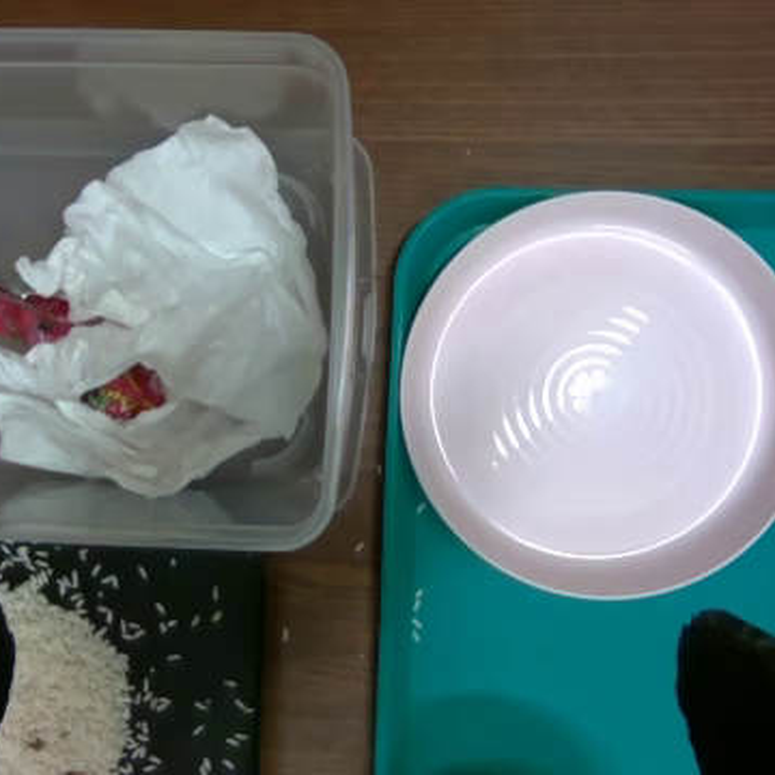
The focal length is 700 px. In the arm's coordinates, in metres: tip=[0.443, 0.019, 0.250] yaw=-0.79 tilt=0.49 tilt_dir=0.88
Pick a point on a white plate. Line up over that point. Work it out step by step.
White plate: pixel (608, 388)
Spot straight below the gripper: (372, 476)
Gap right in the picture ≈ 0.112 m
Gap up in the picture ≈ 0.044 m
Picture right, in the arm's axes = (cos(yaw), sin(yaw)) = (cos(-0.79), sin(-0.79)) = (0.704, -0.710)
Picture up, in the arm's axes = (-sin(yaw), cos(yaw)) = (0.710, 0.704)
Move = gap right × picture right + gap up × picture up = 0.112 × (0.704, -0.710) + 0.044 × (0.710, 0.704) = (0.110, -0.049) m
New position = tip + move = (0.443, 0.019) + (0.110, -0.049) = (0.553, -0.030) m
Length of the move = √(0.110² + (-0.049)²) = 0.120 m
Lined up before moving (within 0.02 m)? 0.120 ≥ 0.02, so no
